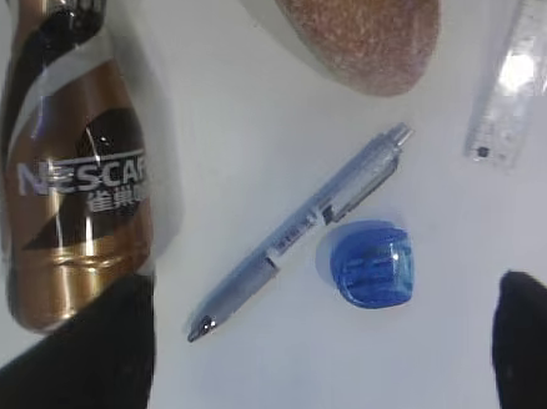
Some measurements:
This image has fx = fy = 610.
**Question:** How far is it from the fingertips to the ruler seen at x=538, y=26 in cm? Format: JSON
**Answer:** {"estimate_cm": 23.1}

**Question:** Fingertips to the blue sharpener seen at x=370, y=263: how far in cm? Format: JSON
**Answer:** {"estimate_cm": 17.5}

**Question:** how much further forward from fingertips to the pen seen at x=301, y=231
Use cm. Format: JSON
**Answer:** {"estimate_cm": 15.8}

**Question:** State the lateral offset of the pen seen at x=301, y=231 with respect to the gripper tips. Use cm. Format: JSON Positive means right.
**Answer:** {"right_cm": -0.9}

